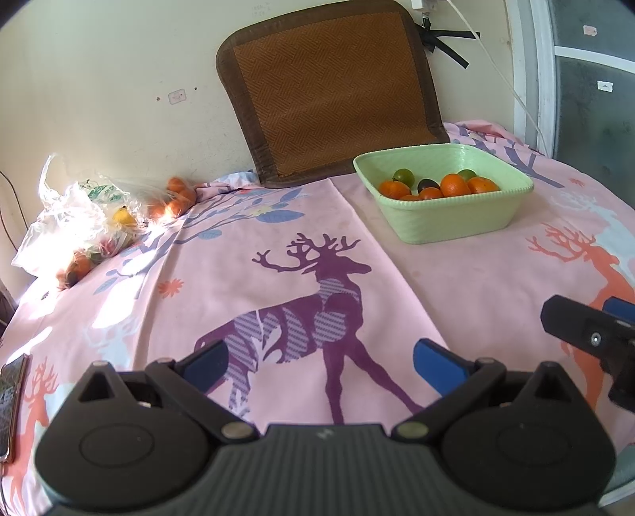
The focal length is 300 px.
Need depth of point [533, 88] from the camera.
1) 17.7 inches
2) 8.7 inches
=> 1
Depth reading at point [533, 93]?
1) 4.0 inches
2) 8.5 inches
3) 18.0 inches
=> 3
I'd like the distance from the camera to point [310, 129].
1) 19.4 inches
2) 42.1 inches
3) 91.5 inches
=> 1
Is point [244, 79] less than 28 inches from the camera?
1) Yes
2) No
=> 1
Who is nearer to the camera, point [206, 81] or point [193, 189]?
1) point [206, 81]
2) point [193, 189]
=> 1
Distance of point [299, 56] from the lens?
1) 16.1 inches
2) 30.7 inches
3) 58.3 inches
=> 1
